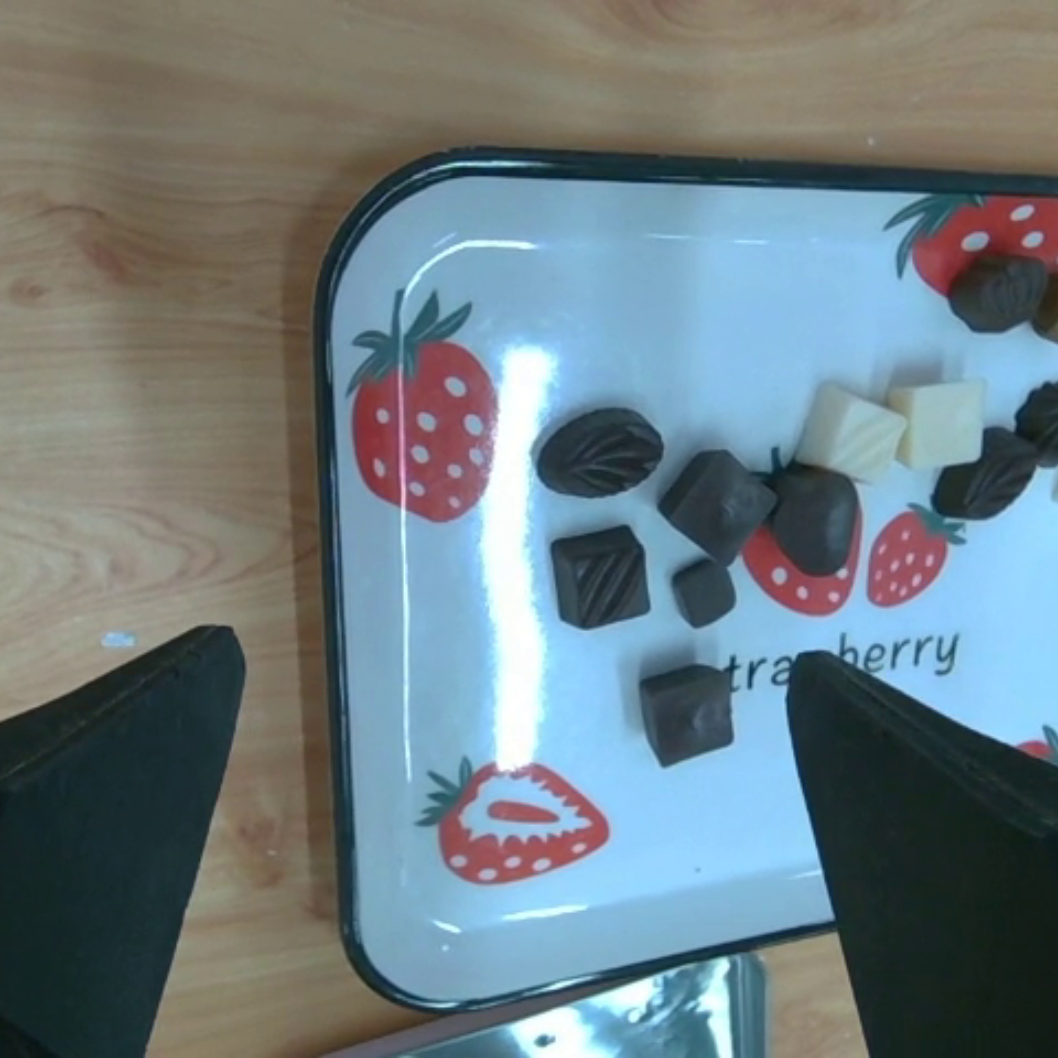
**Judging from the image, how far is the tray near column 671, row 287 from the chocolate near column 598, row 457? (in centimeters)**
5.4 cm

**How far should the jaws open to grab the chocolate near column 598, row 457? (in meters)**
0.024 m

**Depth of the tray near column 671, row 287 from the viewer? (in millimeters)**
276 mm

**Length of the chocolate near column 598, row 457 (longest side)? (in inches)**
1.4 in

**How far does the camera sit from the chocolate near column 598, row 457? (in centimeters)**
27.2 cm

